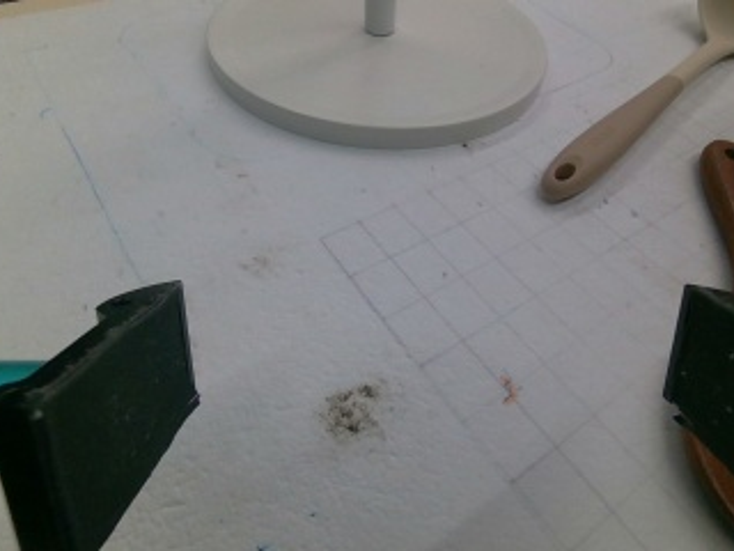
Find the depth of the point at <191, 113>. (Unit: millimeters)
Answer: That's 265 millimeters.
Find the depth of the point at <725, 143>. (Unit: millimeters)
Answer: That's 253 millimeters.
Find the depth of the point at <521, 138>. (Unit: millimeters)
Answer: That's 267 millimeters.
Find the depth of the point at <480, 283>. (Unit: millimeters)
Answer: That's 204 millimeters.
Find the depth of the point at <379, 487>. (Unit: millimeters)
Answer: That's 153 millimeters.
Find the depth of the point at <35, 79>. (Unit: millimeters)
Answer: That's 279 millimeters.
